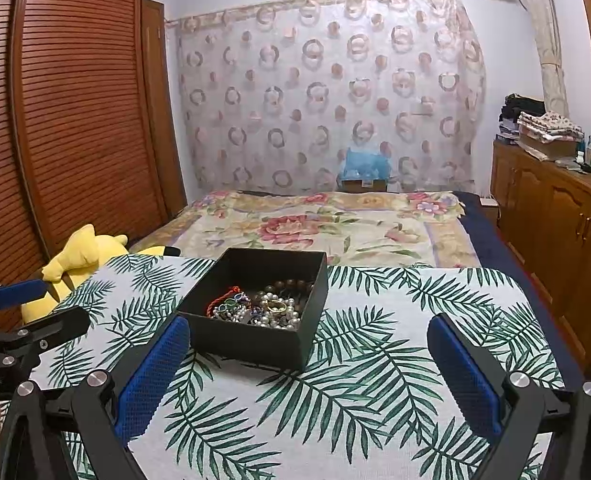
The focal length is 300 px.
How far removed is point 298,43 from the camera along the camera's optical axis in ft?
5.78

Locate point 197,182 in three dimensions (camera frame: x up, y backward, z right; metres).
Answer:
(0.492, -2.435, -0.852)

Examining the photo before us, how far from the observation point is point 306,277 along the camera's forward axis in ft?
1.15

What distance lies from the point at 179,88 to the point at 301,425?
2534 millimetres

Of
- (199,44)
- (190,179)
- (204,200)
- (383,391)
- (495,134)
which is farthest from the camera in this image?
(190,179)

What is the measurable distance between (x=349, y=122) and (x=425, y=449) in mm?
2074

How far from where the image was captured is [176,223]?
130.8cm

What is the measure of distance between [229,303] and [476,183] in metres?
2.17

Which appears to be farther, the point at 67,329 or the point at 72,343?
the point at 72,343

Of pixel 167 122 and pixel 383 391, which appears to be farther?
pixel 167 122

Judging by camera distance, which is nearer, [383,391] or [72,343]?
[383,391]

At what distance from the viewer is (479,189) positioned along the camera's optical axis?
6.228ft

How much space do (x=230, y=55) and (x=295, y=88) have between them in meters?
0.59

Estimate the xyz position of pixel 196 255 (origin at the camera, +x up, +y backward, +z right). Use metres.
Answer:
(-0.057, -1.067, -0.373)

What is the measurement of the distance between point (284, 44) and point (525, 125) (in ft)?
5.55

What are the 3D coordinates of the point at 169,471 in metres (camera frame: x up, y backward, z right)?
(-0.186, -0.166, -0.104)

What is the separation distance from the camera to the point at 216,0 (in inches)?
66.82

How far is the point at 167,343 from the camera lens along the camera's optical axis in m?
0.09

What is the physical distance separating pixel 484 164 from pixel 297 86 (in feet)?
4.92

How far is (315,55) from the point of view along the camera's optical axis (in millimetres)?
1783

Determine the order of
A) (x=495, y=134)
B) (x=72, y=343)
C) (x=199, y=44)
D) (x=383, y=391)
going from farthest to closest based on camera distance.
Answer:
(x=199, y=44) > (x=495, y=134) > (x=72, y=343) > (x=383, y=391)

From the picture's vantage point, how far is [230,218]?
4.541 feet

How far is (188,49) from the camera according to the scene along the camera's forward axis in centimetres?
191.0
